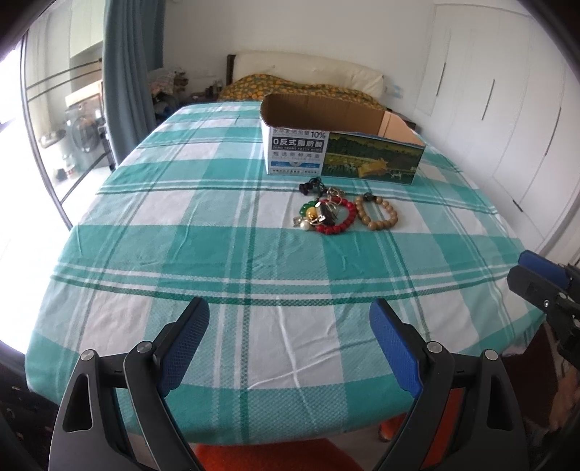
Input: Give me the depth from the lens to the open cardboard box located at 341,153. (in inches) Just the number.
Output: 12.6
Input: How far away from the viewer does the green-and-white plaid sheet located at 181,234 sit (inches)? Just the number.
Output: 9.4
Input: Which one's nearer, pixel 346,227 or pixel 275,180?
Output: pixel 346,227
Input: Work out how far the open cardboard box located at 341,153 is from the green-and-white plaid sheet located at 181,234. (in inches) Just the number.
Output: 10.1
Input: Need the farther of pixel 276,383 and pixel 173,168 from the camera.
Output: pixel 173,168
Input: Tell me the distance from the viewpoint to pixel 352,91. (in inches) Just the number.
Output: 76.7
